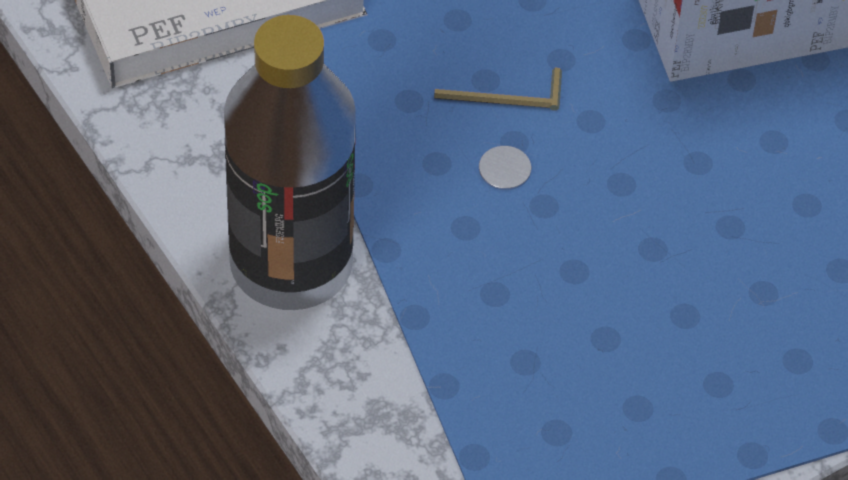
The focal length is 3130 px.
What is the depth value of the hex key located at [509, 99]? 1.53m.
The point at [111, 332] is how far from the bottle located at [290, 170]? 0.83m.
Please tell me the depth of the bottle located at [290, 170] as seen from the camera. 1.37m.
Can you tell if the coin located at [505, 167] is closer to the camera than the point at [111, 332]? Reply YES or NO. YES.
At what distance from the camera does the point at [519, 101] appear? 1.53m.
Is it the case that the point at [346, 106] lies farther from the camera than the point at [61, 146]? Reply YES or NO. NO.
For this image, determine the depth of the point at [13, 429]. 2.13m.
